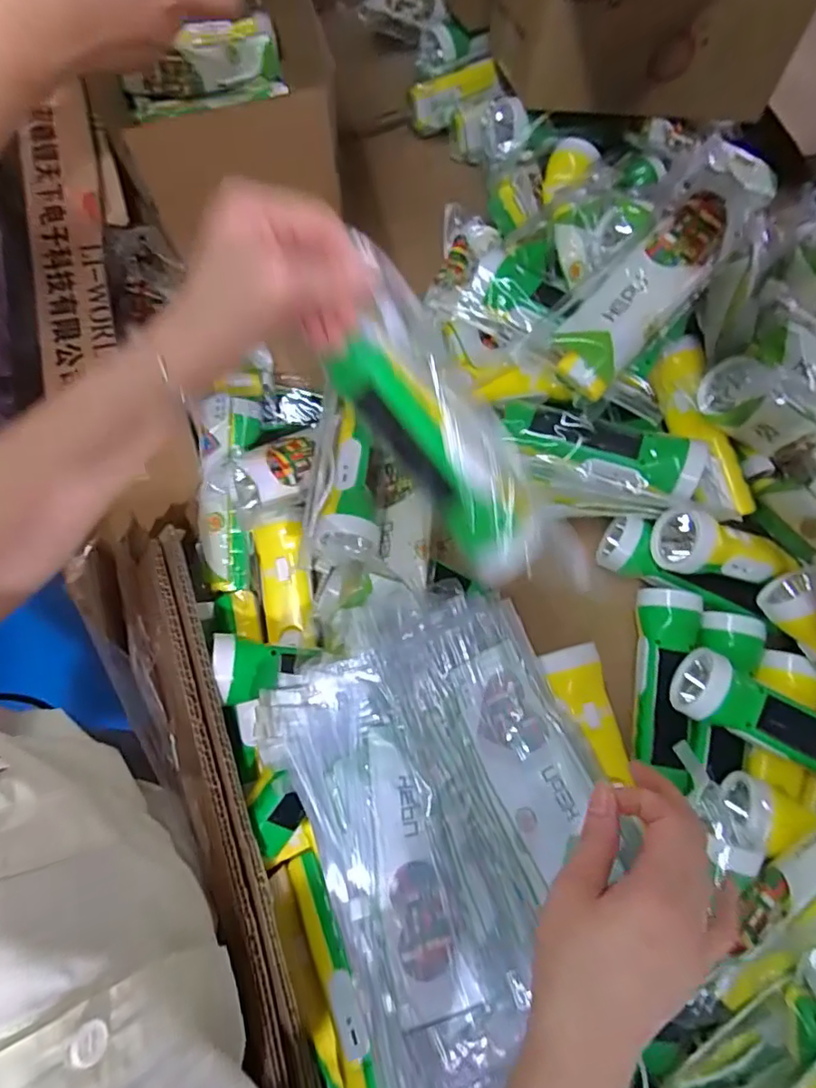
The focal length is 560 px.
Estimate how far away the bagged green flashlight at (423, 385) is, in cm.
33.9
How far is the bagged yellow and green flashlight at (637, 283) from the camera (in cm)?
43.9
